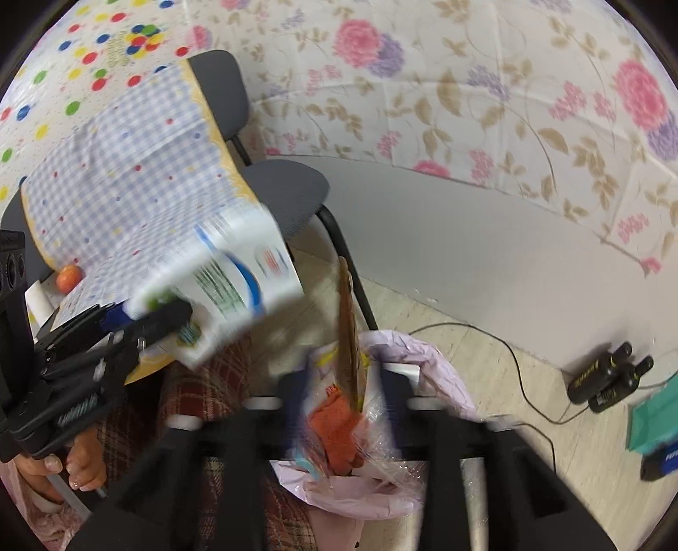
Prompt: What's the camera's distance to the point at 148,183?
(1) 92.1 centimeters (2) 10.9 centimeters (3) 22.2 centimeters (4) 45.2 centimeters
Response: (4) 45.2 centimeters

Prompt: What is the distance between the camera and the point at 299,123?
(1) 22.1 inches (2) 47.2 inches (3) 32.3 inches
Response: (1) 22.1 inches

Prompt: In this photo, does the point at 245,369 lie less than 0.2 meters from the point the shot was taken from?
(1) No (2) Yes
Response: (1) No

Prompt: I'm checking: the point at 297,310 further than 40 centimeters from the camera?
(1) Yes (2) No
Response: (1) Yes

